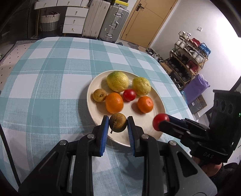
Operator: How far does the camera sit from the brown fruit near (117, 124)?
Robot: The brown fruit near (117, 124) sits about 0.115 m away.
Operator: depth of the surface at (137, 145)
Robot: About 0.069 m from the camera.
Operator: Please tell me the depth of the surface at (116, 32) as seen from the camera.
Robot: Maybe 1.559 m.
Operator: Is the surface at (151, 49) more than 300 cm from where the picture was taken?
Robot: no
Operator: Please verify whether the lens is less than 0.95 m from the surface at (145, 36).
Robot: no
